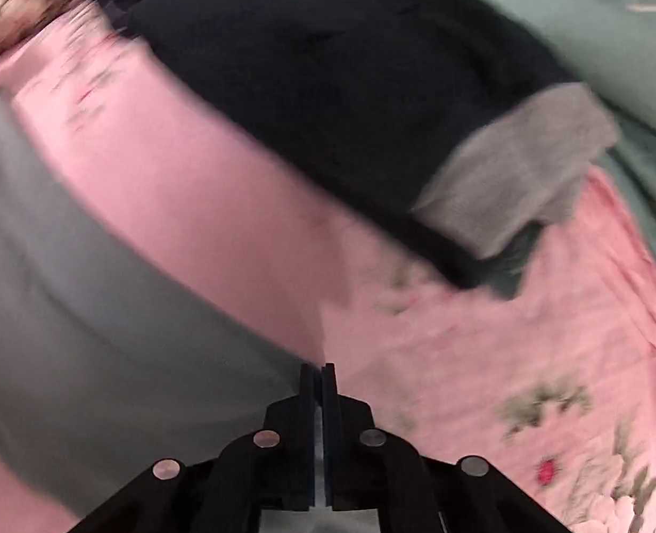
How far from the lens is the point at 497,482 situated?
0.176 feet

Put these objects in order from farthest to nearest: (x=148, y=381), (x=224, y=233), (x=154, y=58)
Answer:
(x=154, y=58) > (x=224, y=233) > (x=148, y=381)

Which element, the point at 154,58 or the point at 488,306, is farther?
the point at 154,58

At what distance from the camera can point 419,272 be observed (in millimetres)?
138

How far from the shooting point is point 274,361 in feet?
0.388

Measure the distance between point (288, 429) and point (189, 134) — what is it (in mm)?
147

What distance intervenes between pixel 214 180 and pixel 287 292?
6.4 cm

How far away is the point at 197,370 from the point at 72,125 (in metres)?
0.174

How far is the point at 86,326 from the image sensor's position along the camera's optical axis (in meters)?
0.110

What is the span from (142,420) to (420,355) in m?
0.116

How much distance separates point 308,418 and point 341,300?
55mm

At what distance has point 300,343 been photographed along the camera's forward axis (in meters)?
0.122

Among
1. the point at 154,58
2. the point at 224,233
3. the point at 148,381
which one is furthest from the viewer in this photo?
the point at 154,58

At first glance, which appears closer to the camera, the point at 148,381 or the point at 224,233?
the point at 148,381

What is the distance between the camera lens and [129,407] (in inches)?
4.10

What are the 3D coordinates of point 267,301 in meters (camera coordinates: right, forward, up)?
(-0.024, 0.126, -0.013)

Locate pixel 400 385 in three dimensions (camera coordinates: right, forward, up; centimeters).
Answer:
(2.9, 12.1, -4.6)

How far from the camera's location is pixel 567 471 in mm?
112

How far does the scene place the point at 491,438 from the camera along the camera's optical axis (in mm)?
117

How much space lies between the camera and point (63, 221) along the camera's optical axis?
0.408 ft

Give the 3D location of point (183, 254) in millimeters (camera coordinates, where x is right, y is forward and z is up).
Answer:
(-60, 128, 6)

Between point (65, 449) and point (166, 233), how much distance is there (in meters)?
0.109

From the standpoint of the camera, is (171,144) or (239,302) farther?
(171,144)
